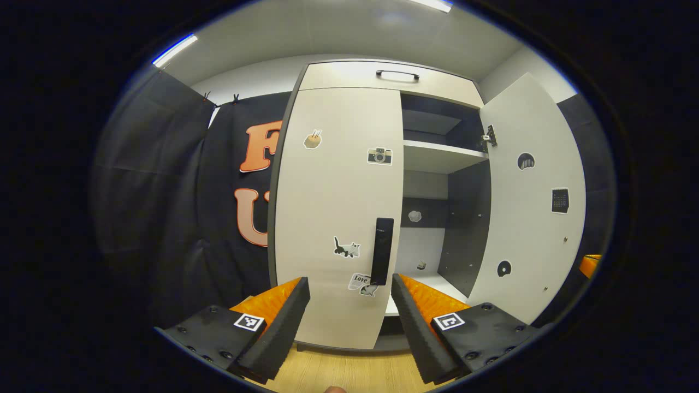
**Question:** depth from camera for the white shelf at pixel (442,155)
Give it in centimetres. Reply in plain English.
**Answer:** Its depth is about 40.8 centimetres.

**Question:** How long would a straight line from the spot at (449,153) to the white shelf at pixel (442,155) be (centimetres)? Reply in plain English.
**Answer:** Around 2.4 centimetres.

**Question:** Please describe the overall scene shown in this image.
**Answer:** A wide-angle view shows a tall, pale cabinet with one door standing open, revealing interior shelves, and stickers decorating its doors. Black fabric hangs on the left behind large orange letters, and a light wooden floor is visible below. Two gripper fingers with orange parts and square black-and-white markers extend into the foreground.

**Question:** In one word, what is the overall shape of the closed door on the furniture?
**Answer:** Rectangular

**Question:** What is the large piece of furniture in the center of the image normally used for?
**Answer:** It is normally used for storing household items.

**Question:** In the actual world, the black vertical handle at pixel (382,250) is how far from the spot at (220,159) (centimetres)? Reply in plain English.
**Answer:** Roughly 108.1 centimetres in a straight line.

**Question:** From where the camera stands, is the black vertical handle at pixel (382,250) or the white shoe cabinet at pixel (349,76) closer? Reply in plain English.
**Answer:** The closer one is the black vertical handle.

